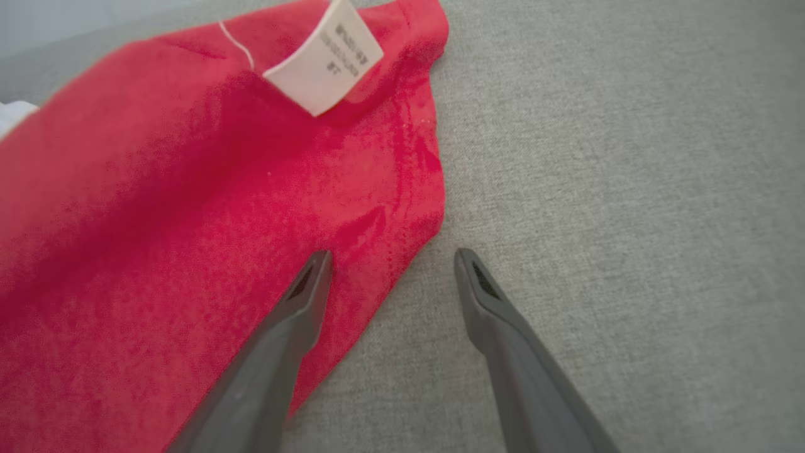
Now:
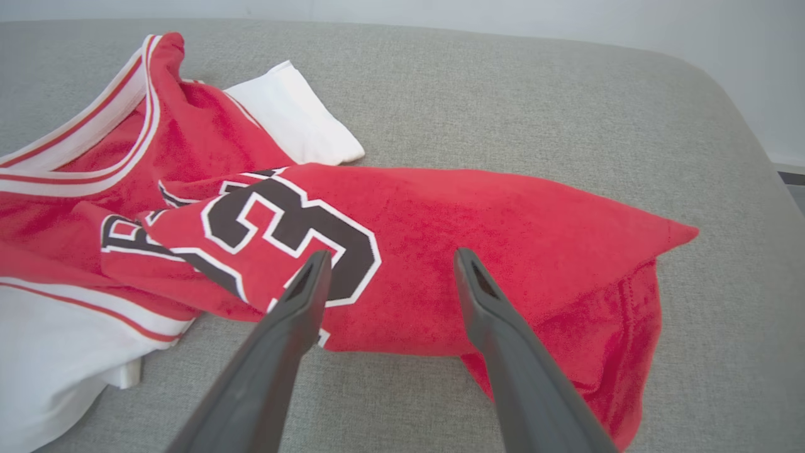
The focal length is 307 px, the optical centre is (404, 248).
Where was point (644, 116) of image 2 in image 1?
[720, 29]
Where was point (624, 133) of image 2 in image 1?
[704, 67]
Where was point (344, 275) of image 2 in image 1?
out of view
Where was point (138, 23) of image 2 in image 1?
out of view
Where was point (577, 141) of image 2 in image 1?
[634, 105]
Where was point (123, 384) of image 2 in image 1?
out of view
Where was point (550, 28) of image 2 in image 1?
out of view
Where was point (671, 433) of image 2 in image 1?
out of view
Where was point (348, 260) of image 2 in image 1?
out of view
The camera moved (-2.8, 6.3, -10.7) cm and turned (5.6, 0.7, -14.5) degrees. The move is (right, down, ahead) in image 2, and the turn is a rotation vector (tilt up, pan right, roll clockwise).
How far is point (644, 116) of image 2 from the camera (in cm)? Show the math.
Match in image 1: (720, 29)
Lens distortion: too large to triangulate
Depth by eye: about 26.8 cm
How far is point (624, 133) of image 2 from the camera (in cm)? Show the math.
Match in image 1: (704, 67)
Lens distortion: too large to triangulate
Depth by eye: about 25.4 cm
